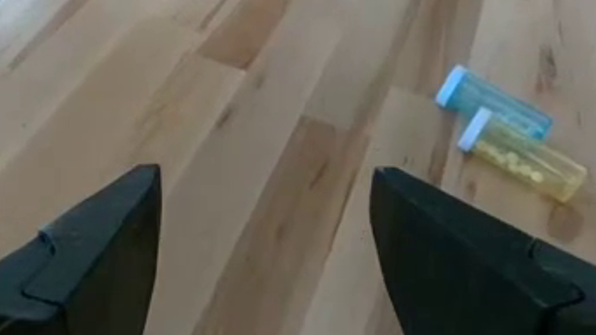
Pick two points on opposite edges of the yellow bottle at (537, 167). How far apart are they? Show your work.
Actual span ≈ 6.5 cm
Edge pixels: (469, 126), (576, 191)
Span in pixels = √((576 - 469)² + (191 - 126)²) = 125 px
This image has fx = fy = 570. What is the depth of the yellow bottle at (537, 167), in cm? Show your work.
Distance = focal length · actual span / span in pixels = 570 · 6.5 / 125 = 29.6 cm
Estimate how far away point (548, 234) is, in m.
0.290
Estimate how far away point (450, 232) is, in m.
0.077
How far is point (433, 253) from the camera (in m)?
0.082
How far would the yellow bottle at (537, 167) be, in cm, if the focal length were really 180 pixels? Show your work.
Distance = focal length · actual span / span in pixels = 180 · 6.5 / 125 = 9.4 cm
